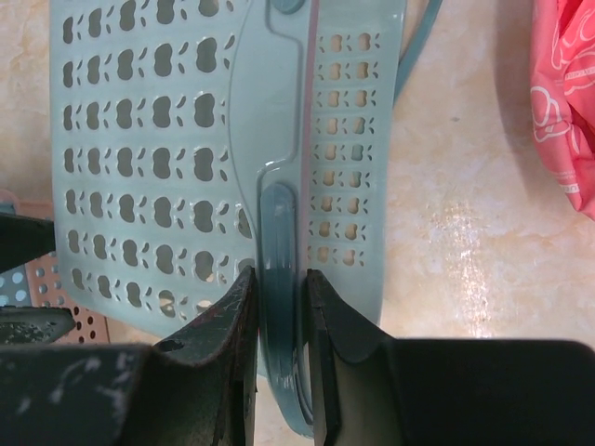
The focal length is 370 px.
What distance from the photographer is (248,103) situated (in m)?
0.136

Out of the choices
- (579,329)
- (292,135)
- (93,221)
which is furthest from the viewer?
(579,329)

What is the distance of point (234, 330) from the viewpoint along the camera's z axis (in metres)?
0.084

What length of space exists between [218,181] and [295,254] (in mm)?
49

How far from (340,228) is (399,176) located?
88 mm

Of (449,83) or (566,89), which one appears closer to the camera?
(566,89)

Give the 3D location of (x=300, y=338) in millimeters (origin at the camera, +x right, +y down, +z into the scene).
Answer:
(1, 40, 128)

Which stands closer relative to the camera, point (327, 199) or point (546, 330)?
point (327, 199)

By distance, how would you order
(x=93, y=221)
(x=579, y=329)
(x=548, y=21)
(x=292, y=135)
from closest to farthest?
1. (x=292, y=135)
2. (x=93, y=221)
3. (x=548, y=21)
4. (x=579, y=329)

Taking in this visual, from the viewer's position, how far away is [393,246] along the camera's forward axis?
31.3cm

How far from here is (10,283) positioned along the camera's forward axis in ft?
0.928

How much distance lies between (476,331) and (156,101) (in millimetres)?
293

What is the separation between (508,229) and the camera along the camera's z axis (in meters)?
0.291

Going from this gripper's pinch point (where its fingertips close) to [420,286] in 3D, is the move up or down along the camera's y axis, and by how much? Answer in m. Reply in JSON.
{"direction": "down", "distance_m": 0.032}

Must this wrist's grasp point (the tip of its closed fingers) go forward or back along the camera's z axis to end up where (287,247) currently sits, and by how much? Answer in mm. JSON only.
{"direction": "back", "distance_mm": 23}

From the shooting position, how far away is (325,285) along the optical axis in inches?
4.76

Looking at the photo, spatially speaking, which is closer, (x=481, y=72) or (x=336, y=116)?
(x=336, y=116)

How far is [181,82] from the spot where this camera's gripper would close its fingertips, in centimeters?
9.4

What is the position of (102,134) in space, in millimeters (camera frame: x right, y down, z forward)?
(-94, -44, 175)

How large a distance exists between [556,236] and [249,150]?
0.883ft

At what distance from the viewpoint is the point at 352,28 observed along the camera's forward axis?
232mm

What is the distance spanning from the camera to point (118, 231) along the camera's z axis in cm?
17.8

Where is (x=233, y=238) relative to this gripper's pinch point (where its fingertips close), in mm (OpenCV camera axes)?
(-23, -15, 2)

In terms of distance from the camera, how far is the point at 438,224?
30.3 cm

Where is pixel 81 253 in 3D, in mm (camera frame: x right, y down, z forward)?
(-116, 15, 194)

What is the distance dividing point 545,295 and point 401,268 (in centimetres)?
11.4

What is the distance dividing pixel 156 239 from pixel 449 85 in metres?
0.255
